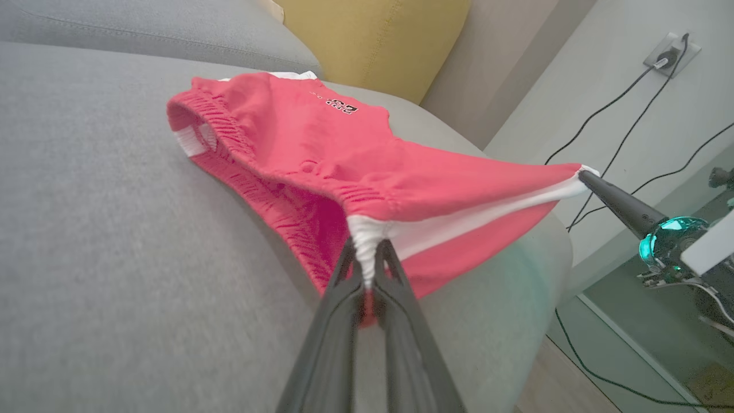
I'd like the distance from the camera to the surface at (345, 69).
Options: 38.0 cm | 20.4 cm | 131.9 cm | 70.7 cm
70.7 cm

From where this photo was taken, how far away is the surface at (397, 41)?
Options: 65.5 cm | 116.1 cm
65.5 cm

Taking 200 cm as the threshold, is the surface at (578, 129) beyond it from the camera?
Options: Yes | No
No

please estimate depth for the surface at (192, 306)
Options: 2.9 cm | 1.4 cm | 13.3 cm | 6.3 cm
13.3 cm

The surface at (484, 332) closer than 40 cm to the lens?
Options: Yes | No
Yes

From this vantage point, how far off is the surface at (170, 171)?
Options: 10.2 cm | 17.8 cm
17.8 cm

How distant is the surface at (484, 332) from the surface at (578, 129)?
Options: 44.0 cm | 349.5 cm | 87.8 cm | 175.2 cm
87.8 cm

